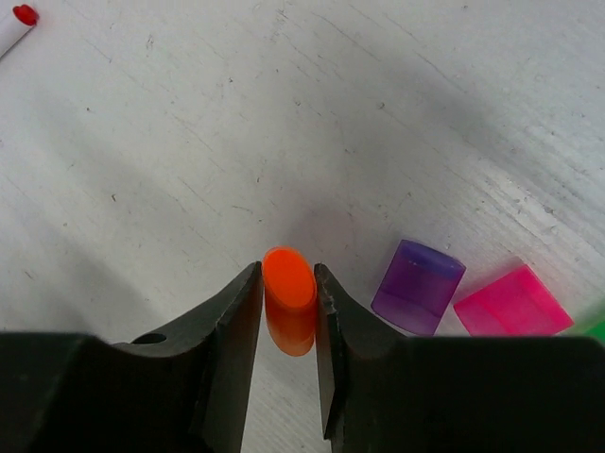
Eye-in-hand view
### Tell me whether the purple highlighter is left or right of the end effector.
For the purple highlighter, it's right.

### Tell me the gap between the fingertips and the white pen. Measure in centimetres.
I'd put it at 19.1 centimetres.

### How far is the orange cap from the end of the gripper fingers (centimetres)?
About 2.8 centimetres.

